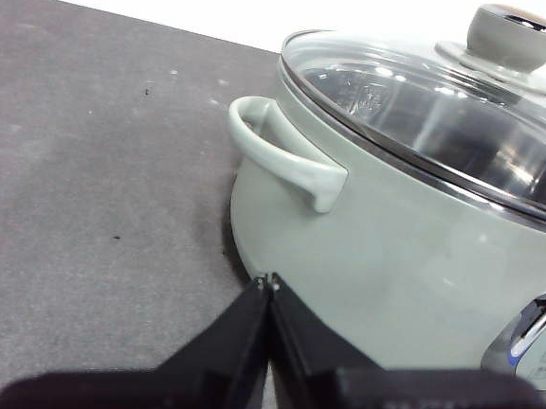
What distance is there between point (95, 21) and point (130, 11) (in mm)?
89

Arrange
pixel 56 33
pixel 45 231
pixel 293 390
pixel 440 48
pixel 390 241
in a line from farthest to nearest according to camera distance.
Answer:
pixel 56 33
pixel 440 48
pixel 45 231
pixel 390 241
pixel 293 390

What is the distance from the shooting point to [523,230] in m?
0.180

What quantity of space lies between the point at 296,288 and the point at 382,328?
5.2 cm

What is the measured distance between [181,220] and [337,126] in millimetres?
157

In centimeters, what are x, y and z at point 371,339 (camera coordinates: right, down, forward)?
(5.2, 7.1, 22.8)

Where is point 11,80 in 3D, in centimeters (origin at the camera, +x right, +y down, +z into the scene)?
(-25.5, -12.2, 41.9)

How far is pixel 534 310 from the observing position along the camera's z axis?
198mm

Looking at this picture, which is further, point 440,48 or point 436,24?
point 436,24

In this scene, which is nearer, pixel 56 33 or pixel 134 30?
pixel 56 33

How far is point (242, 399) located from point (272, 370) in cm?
3.0

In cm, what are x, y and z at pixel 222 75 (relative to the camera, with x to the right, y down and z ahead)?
(-7.0, -17.9, 59.4)

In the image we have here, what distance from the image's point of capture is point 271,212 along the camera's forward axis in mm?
256

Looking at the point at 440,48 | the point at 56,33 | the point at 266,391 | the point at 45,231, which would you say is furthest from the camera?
the point at 56,33

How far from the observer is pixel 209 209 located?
0.341 m

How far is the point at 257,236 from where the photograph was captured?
27.1cm

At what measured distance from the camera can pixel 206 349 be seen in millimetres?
86

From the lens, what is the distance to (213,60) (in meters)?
0.637

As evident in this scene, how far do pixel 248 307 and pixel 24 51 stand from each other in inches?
19.72

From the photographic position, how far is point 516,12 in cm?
23.9

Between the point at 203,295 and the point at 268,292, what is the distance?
163mm

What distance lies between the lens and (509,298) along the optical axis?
0.196 metres

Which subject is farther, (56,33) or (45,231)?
(56,33)
